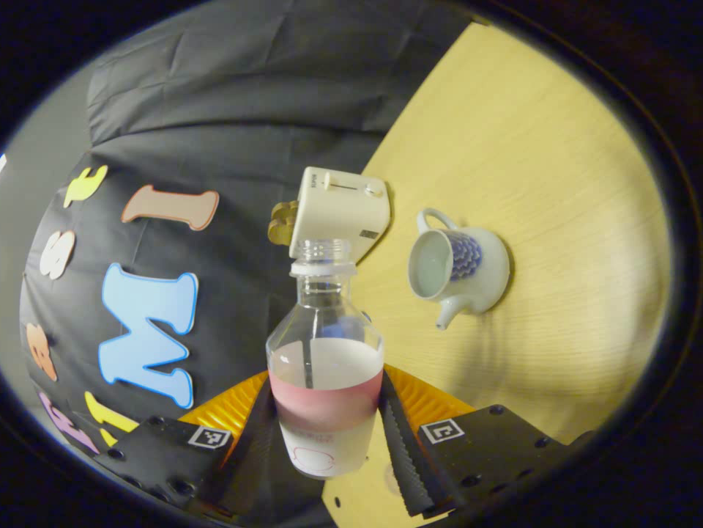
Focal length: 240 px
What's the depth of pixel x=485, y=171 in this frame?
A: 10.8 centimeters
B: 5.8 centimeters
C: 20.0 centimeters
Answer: C
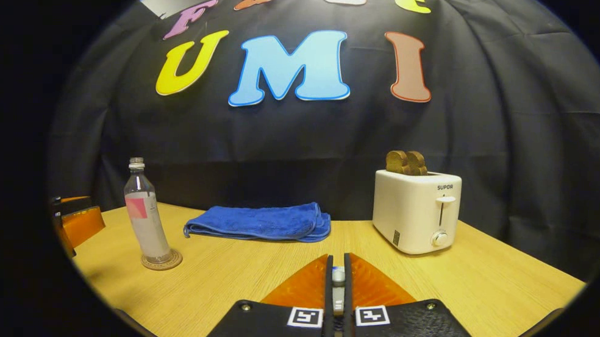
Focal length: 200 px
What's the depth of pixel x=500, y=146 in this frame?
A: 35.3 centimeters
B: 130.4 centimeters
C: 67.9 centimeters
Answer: A
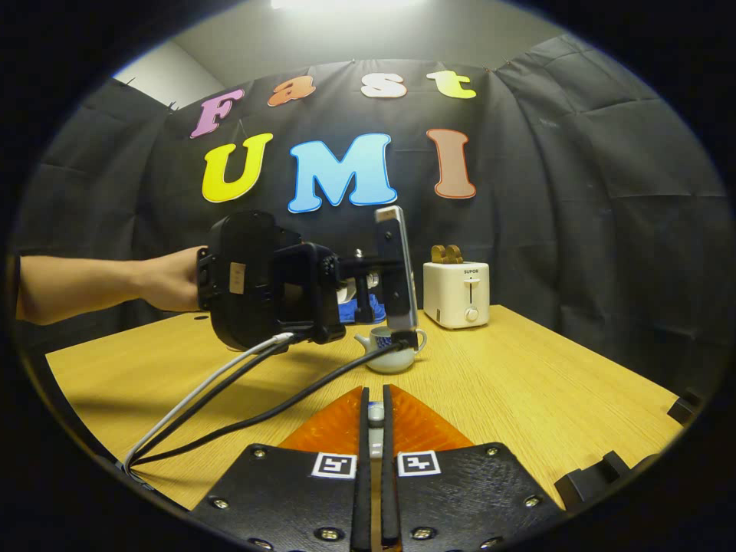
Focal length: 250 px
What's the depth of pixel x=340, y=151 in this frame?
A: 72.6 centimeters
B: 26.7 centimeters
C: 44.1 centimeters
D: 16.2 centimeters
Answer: A
